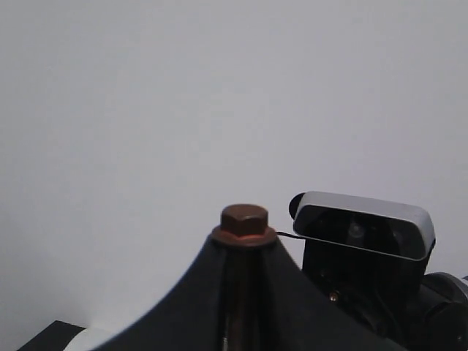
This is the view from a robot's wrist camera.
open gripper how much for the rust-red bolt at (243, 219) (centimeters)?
1.4 cm
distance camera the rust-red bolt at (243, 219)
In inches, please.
4.1 in
